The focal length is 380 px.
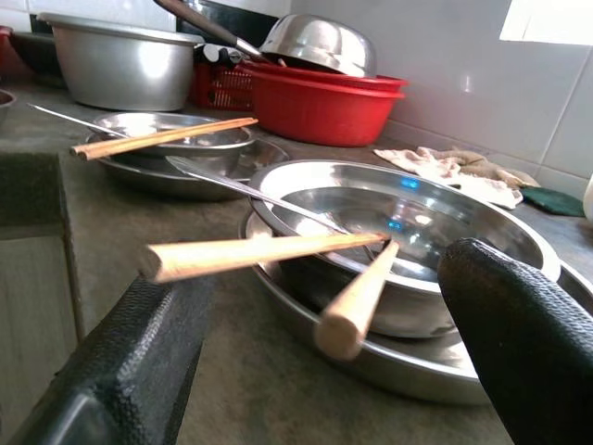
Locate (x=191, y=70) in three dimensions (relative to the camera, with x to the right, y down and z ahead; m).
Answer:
(-0.180, -0.248, 0.632)

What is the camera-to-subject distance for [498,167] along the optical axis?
1.844 feet

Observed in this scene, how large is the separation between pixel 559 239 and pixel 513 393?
1.203 feet

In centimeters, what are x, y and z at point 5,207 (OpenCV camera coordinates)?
(-28.5, -1.0, 36.3)

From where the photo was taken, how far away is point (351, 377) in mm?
157

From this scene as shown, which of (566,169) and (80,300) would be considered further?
(566,169)

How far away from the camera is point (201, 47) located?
62.5 cm

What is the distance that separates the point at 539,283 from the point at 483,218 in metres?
0.174

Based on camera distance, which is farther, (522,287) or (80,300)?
(80,300)

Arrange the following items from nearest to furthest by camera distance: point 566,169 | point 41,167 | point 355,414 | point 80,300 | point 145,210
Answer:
point 355,414 → point 80,300 → point 145,210 → point 41,167 → point 566,169

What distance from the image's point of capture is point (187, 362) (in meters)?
0.070

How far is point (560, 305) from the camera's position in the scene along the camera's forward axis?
0.211 feet

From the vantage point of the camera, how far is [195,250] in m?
0.067

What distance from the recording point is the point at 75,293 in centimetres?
18.2

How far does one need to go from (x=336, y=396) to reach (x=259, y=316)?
0.054m

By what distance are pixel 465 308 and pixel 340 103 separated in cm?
49.5

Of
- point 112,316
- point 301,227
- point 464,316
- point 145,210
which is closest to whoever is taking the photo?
point 112,316

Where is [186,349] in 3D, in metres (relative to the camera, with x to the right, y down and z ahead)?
(-0.021, 0.024, 0.070)

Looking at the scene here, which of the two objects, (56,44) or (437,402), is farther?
(56,44)

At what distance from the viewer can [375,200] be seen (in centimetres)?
25.6

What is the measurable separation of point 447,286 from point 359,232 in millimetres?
151

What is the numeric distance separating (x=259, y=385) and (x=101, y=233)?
0.150 m

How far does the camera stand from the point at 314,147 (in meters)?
0.565
